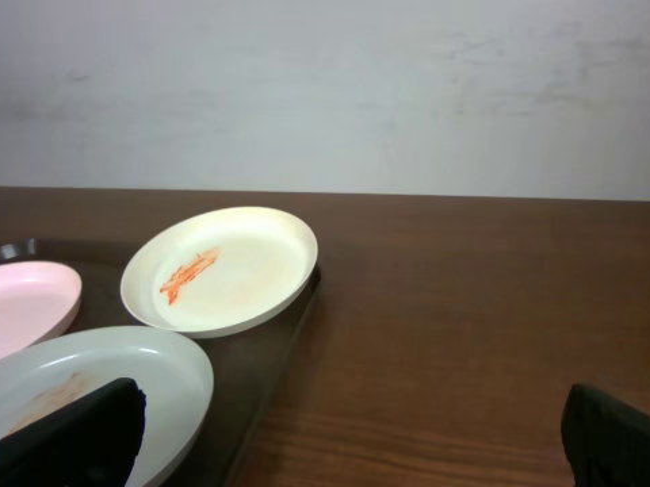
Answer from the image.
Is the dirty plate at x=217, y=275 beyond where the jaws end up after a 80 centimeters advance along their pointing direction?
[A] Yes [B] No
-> [B] No
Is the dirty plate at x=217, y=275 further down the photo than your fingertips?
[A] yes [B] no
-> [B] no
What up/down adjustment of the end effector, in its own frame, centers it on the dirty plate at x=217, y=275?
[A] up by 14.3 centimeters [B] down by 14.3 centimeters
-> [B] down by 14.3 centimeters
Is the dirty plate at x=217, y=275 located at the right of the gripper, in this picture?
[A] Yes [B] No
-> [B] No
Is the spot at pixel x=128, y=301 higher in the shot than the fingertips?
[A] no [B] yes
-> [B] yes
